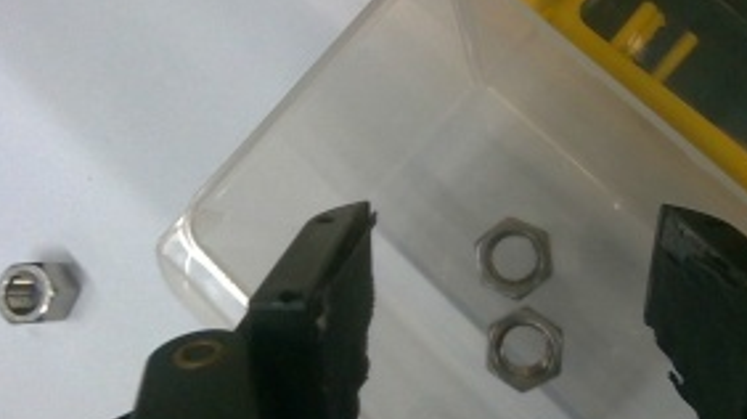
From the image, the width of the steel nut seen at <523, 375> is estimated at 2.0 cm.
The camera is separated from the hex nut seen at <35, 290> by 19.8 cm.
The steel nut seen at <523, 375> is at a depth of 15.8 cm.
